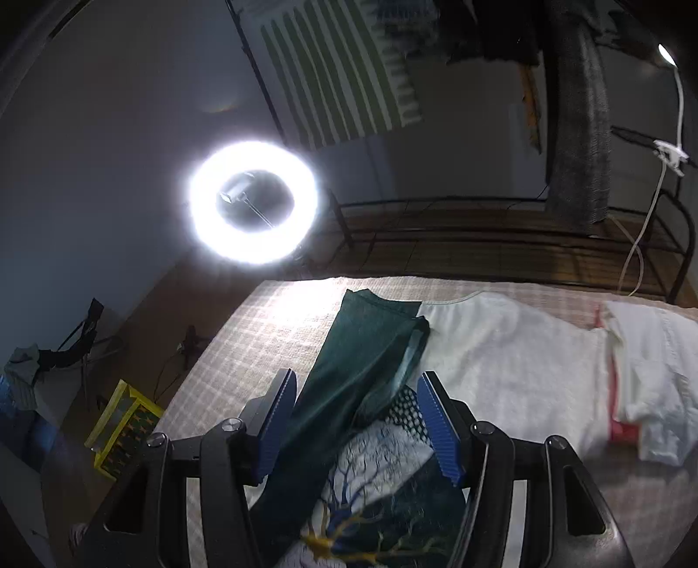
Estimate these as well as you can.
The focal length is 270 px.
how far is it the surface at x=503, y=152 to the surface at x=464, y=315
Give it in centimetres. 116.4
how far is it the surface at x=213, y=446 to the surface at x=352, y=448
Give it in centimetres. 27.6
how far is it the surface at x=294, y=109 to the surface at x=347, y=377
Give it in centimetres. 86.9
